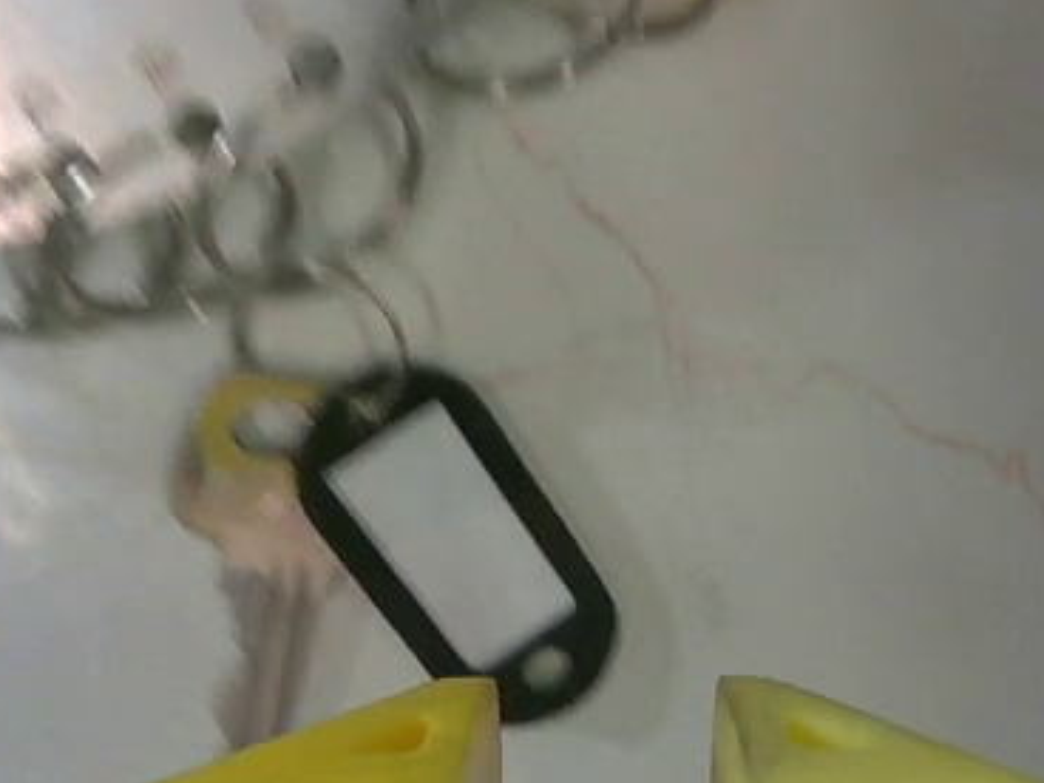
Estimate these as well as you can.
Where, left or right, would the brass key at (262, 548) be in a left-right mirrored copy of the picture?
Right
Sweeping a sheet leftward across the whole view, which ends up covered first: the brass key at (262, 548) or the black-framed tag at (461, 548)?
The black-framed tag
